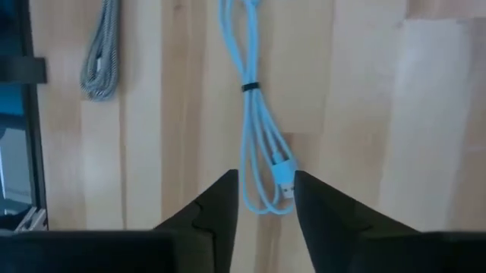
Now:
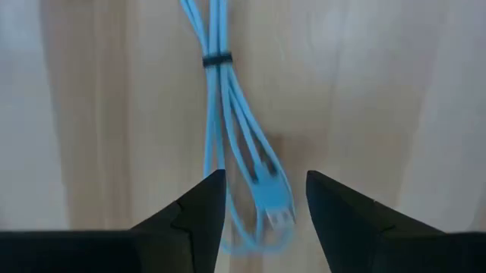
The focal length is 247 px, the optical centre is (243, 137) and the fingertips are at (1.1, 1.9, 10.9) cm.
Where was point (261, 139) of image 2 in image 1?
[278, 138]
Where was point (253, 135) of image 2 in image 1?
[273, 136]
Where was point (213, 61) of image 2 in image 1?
[247, 87]
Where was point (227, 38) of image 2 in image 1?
[256, 72]
